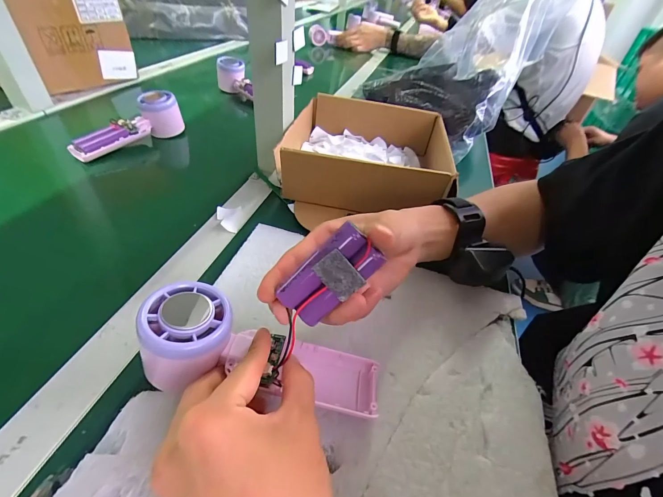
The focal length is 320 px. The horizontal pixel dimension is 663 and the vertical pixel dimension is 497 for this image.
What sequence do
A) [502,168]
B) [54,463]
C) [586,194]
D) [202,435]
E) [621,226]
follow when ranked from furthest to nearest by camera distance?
1. [502,168]
2. [586,194]
3. [621,226]
4. [54,463]
5. [202,435]

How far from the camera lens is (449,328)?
0.932 feet

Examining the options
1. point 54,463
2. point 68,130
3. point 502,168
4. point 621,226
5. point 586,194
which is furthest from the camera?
point 502,168

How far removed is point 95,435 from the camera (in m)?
0.206

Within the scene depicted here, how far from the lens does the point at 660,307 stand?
7.50 inches

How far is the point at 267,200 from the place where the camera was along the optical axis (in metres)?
0.416

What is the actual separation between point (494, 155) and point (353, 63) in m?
0.642

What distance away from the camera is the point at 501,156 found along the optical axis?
125.8cm

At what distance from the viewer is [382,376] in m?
0.245

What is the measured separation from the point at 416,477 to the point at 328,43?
1.263 meters

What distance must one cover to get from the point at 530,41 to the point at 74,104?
32.19 inches

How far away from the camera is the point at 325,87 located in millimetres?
1317

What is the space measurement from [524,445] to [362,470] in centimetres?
11.2

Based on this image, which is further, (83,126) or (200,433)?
(83,126)

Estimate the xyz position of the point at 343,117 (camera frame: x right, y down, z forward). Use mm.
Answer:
(20, -214, 521)

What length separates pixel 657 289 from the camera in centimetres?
19.2

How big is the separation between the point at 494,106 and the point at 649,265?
410 mm

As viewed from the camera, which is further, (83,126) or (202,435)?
(83,126)

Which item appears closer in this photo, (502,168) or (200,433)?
(200,433)

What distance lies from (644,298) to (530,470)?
129mm

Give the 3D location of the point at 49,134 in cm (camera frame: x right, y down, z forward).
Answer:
(-48.8, -19.7, 55.3)

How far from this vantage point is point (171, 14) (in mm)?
937

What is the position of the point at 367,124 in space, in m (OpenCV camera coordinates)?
(0.059, -0.204, 0.526)
